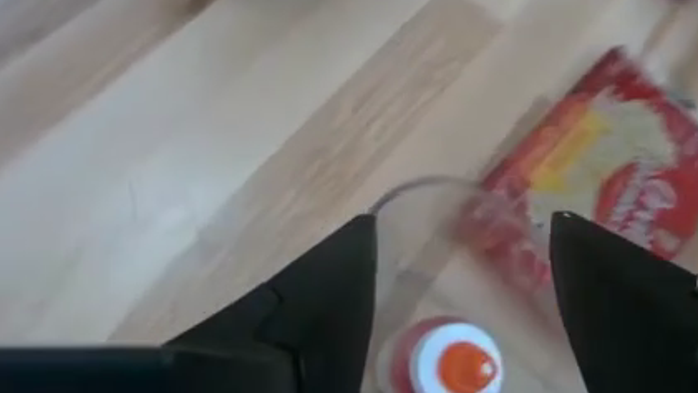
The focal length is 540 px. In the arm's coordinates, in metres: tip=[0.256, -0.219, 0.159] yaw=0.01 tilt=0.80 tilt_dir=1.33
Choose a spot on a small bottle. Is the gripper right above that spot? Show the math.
Small bottle: at (448, 370)
Where the gripper would land: (356, 320)
Gap right in the picture ~ 0.015 m
Gap up in the picture ~ -0.024 m
Picture right, in the arm's axes = (cos(yaw), sin(yaw)) = (cos(0.01), sin(0.01)) = (1.000, 0.010)
Picture up, in the arm's axes = (-sin(yaw), cos(yaw)) = (-0.010, 1.000)
Move = gap right * picture right + gap up * picture up = 0.015 * (1.000, 0.010) + (-0.024) * (-0.010, 1.000) = (0.015, -0.024) m
Goal = tip + move = (0.256, -0.219) + (0.015, -0.024) = (0.271, -0.243) m
Length of the move = sqrt(0.015**2 + (-0.024)**2) = 0.028 m
Lined up (within 0.02 m)? 0.028 >= 0.02, so no
